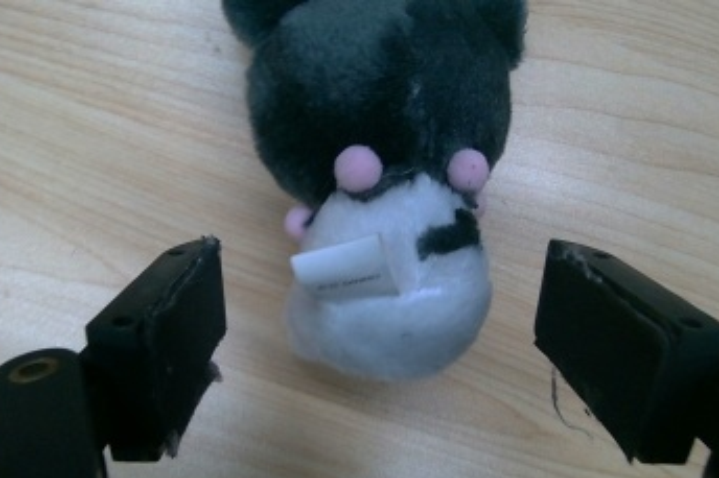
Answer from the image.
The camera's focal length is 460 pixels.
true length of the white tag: 1.8 cm
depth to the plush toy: 10.0 cm
